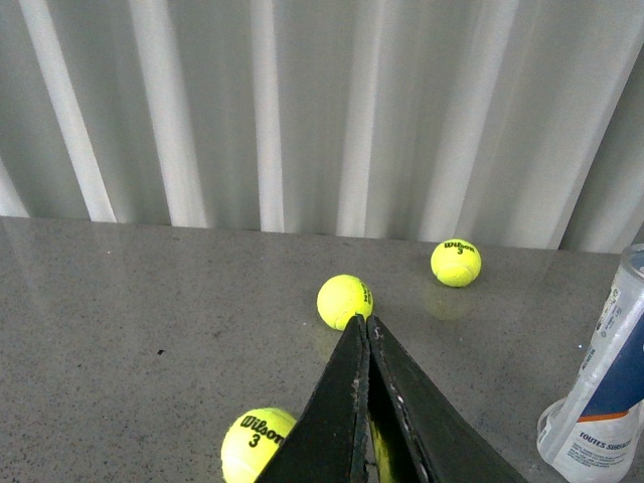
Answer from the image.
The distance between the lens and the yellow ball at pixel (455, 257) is 56 cm.
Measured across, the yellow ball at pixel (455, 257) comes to 7 cm.
